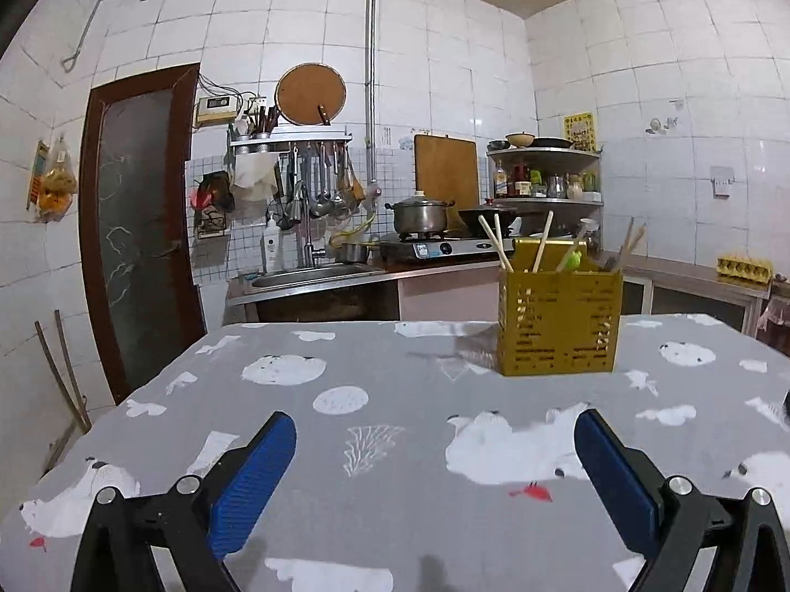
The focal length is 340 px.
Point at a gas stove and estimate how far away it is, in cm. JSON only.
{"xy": [425, 248], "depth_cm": 133.1}
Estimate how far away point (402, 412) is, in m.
0.334
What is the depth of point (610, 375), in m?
0.383
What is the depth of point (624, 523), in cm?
6.6
